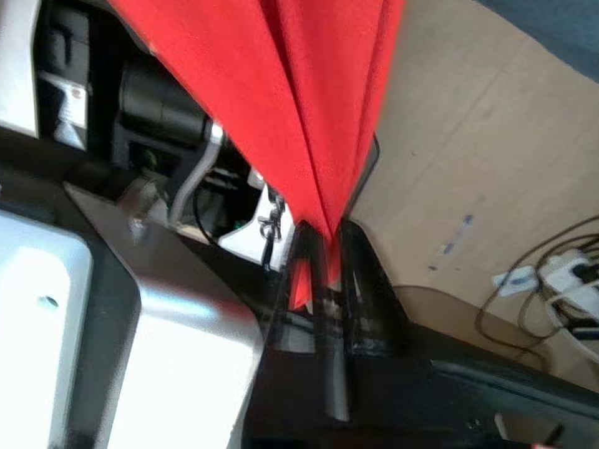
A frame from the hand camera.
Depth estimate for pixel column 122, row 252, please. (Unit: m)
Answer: Close to 0.168 m.
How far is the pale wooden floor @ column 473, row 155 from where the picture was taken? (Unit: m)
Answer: Its depth is about 0.815 m.
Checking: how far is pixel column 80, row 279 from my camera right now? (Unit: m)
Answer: It's 0.168 m away.
